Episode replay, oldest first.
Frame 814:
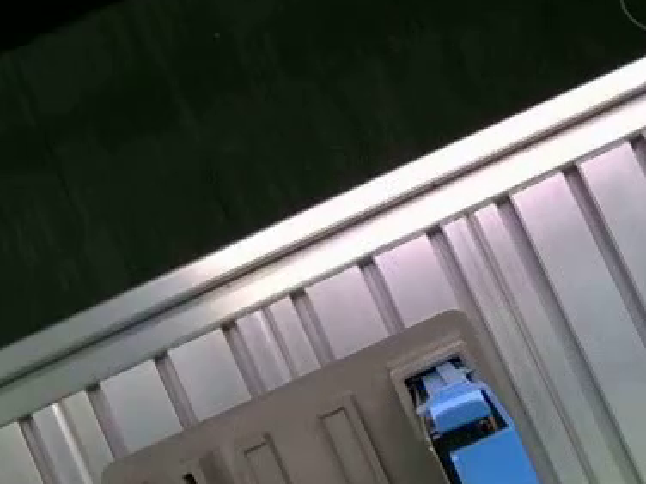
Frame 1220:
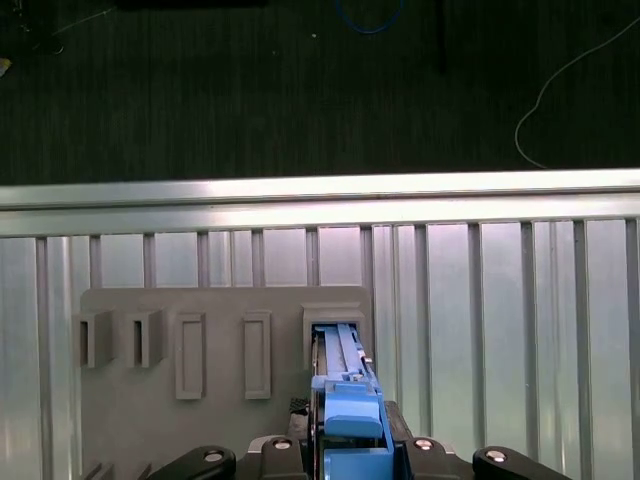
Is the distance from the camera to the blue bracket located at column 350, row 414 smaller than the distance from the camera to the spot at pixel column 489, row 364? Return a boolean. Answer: true
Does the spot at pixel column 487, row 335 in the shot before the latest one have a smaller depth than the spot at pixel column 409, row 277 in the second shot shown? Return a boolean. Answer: false
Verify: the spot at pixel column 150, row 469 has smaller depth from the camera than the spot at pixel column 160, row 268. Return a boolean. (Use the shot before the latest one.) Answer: true
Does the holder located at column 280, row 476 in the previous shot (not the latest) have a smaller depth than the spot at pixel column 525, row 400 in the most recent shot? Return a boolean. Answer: false
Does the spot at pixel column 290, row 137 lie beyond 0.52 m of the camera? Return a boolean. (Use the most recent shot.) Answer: true
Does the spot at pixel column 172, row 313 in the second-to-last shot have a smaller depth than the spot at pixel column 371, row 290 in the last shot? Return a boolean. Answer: false
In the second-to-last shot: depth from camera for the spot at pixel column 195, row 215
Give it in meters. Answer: 1.200 m
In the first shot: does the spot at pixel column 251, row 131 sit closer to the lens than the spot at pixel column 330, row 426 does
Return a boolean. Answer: false
